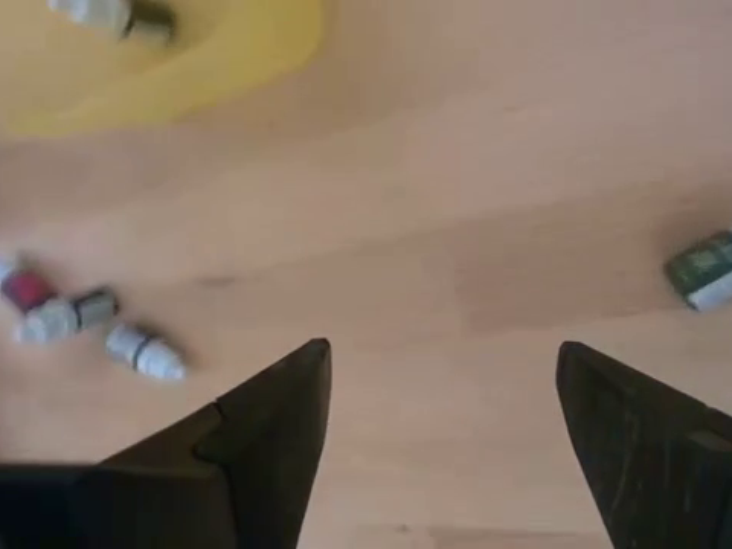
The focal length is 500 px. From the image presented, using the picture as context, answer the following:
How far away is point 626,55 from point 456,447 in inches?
6.75

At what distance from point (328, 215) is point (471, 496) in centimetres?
14.4

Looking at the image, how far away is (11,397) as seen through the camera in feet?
1.192

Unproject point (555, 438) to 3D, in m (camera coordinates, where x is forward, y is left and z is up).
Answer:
(0.201, -0.080, -0.069)

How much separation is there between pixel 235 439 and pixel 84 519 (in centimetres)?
2.6

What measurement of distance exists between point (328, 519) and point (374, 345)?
108mm

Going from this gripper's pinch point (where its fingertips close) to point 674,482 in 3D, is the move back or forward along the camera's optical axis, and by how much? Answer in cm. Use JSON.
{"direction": "back", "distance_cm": 4.5}

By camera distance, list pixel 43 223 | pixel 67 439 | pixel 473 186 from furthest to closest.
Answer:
pixel 67 439, pixel 43 223, pixel 473 186

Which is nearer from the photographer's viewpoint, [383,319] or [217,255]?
[383,319]

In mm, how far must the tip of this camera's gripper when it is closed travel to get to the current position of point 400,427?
136

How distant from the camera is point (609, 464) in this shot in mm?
80

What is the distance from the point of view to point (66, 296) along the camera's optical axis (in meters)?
0.311

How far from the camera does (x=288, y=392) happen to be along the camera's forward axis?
0.250 ft

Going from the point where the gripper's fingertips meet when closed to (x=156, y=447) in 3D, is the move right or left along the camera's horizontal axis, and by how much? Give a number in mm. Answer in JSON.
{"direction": "left", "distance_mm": 44}

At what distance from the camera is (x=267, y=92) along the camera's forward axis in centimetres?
21.9

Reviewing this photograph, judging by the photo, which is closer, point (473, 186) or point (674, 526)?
point (674, 526)

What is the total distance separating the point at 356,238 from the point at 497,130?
0.247ft

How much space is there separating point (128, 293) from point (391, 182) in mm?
172

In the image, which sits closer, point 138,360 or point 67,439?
point 138,360

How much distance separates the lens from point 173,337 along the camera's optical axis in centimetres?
28.1

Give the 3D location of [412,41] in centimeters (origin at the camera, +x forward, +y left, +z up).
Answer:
(18.8, -1.8, 9.0)

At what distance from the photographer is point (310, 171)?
0.220 meters

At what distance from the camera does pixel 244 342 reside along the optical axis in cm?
26.0

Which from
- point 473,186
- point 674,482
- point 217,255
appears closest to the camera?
point 674,482

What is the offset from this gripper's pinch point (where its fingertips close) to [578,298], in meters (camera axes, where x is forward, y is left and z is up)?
(0.076, -0.063, 0.009)

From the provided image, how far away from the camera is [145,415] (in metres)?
0.307

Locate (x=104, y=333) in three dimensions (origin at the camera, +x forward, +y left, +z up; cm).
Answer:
(30.4, 15.4, -3.5)
